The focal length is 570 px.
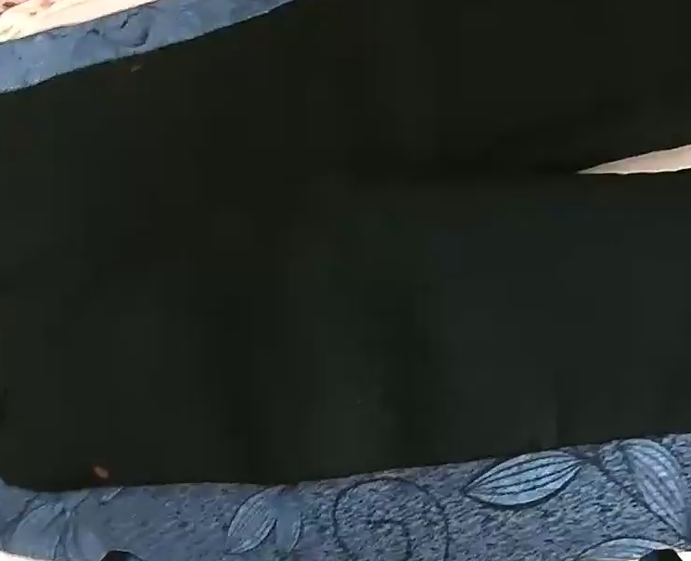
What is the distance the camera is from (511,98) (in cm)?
25.2

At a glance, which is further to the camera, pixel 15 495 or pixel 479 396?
pixel 15 495

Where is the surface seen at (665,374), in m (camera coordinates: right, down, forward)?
(0.124, 0.032, 0.195)

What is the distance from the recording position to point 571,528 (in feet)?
0.66

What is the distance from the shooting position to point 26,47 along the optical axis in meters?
0.35

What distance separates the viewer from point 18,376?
28.8 centimetres

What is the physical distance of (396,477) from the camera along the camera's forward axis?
22.2 cm

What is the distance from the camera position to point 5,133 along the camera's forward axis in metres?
0.34

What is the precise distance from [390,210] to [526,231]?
5.3 cm

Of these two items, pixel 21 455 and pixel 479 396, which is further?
pixel 21 455

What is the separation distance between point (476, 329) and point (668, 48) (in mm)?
176

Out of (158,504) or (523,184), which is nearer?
(523,184)

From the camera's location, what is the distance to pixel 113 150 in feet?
1.06

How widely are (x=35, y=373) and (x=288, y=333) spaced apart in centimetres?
16.1

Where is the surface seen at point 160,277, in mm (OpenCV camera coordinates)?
(-91, -4, 274)

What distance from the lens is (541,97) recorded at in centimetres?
24.7

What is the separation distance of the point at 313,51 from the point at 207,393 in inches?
7.50

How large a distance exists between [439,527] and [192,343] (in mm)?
138

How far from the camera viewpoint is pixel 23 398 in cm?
28.5

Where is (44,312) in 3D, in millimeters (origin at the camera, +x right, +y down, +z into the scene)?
(-171, 11, 294)

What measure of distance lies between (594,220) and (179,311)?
0.614 ft
